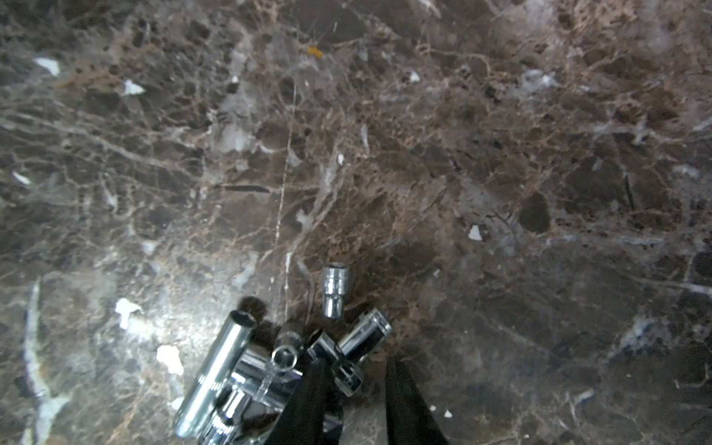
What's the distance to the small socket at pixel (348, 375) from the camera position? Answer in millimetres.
The camera is 102mm from the small socket at pixel (348, 375).
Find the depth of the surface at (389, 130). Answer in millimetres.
The depth is 107mm.
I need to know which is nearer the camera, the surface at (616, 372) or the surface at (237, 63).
Pretty sure it's the surface at (237, 63).
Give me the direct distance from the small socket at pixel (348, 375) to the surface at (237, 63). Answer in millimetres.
About 125mm.
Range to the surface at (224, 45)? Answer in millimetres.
Roughly 98mm from the viewpoint.
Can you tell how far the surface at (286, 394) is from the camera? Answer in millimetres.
It's about 96mm away.
